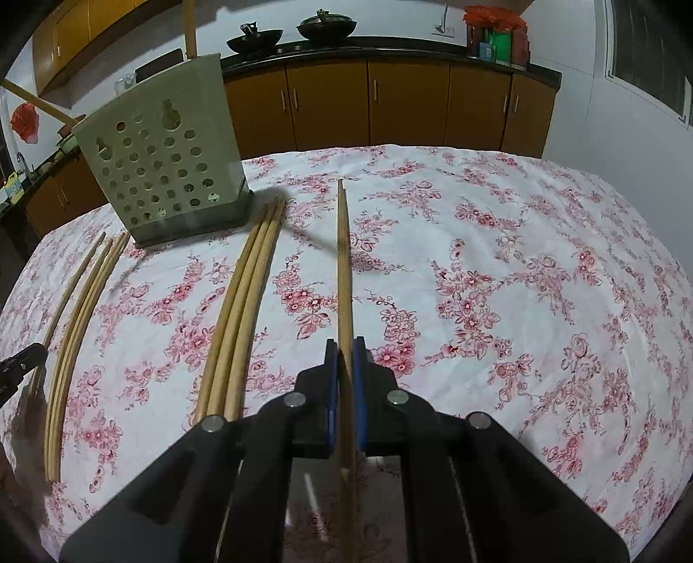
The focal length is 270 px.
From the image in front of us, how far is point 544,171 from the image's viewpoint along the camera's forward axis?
0.937 ft

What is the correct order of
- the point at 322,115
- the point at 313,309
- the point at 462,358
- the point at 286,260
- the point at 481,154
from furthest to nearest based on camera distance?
the point at 322,115 > the point at 481,154 > the point at 286,260 > the point at 313,309 > the point at 462,358

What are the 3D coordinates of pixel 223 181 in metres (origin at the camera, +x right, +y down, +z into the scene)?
(-0.094, -0.079, 0.181)

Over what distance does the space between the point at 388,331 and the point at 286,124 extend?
52.50 inches

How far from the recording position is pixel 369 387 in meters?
0.08

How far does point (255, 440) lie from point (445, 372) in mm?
99

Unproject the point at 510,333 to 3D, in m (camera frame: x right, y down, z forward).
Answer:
(0.097, 0.030, 0.132)

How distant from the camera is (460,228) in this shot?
197 millimetres

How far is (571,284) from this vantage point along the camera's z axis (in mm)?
150

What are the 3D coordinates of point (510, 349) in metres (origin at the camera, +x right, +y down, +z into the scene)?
(0.093, 0.037, 0.125)

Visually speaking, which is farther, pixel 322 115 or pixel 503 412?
pixel 322 115

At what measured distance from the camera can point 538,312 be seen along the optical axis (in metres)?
0.14

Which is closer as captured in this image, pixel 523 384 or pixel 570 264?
pixel 523 384

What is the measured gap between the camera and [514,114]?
3.504 ft

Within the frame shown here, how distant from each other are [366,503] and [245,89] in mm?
1437

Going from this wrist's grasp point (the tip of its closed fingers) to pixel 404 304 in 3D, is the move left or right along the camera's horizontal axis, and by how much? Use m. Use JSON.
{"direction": "right", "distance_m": 0.034}

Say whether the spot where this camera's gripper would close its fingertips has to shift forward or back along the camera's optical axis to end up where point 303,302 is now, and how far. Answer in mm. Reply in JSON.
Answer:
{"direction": "forward", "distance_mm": 27}

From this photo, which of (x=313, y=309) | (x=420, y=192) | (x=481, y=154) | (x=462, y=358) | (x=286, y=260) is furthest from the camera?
(x=481, y=154)

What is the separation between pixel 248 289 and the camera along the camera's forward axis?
0.530ft

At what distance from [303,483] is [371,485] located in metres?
0.03

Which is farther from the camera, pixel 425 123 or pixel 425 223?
pixel 425 123

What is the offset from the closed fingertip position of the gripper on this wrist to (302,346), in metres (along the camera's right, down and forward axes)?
(-0.024, -0.003, 0.008)

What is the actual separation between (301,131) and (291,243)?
1247 mm

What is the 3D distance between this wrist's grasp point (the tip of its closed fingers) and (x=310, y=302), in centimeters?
4.2

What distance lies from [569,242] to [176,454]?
300mm

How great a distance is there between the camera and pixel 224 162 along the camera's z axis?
170mm

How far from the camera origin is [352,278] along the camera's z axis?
0.17 meters
